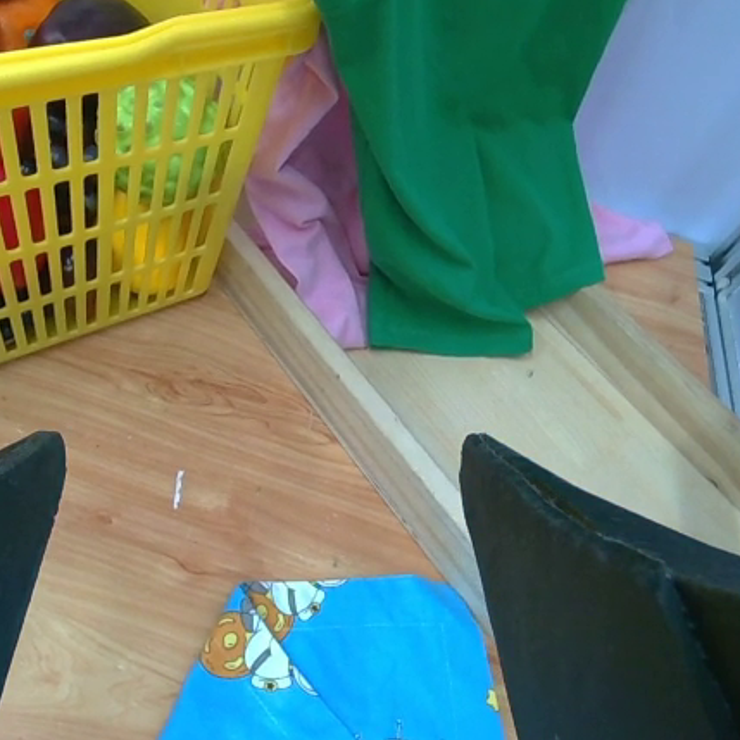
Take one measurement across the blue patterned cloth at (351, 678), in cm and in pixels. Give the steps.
Physical size ≈ 17.0 cm
Endpoints: (188, 678), (490, 678)
Size in the image = 490 - 188 = 302 px
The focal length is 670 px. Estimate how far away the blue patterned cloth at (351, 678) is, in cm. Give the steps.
Distance from the camera = focal length * physical size / size in the image = 670 * 17.0 / 302 = 37.7 cm
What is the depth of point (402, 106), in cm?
36.2
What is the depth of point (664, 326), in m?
0.585
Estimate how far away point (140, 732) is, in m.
0.344
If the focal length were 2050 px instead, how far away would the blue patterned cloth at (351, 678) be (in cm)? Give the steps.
Distance from the camera = focal length * physical size / size in the image = 2050 * 17.0 / 302 = 115.4 cm
